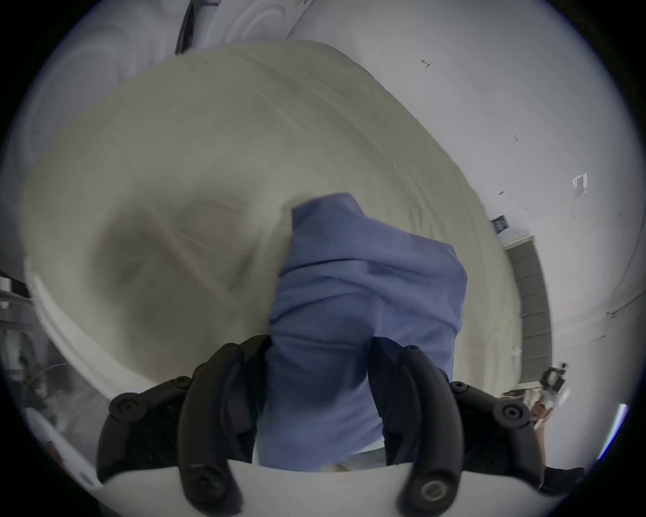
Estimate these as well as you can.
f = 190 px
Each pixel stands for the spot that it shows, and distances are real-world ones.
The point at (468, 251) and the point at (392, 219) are 346 millimetres apart.
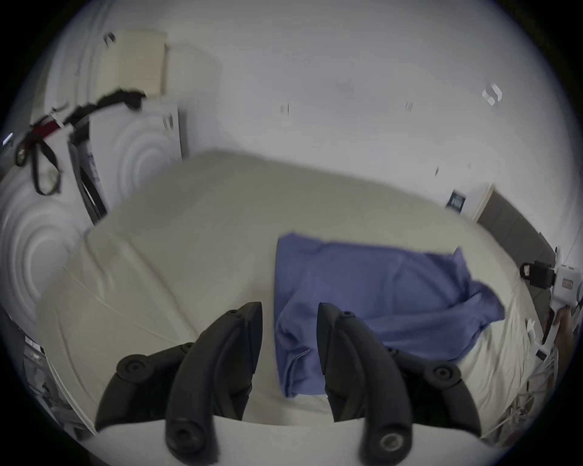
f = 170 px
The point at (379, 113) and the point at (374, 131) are 106 millimetres apart.
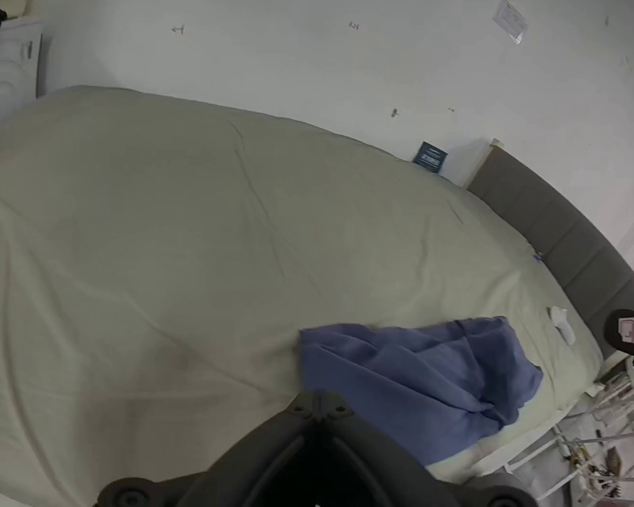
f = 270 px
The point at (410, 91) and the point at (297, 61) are 513 millimetres apart.
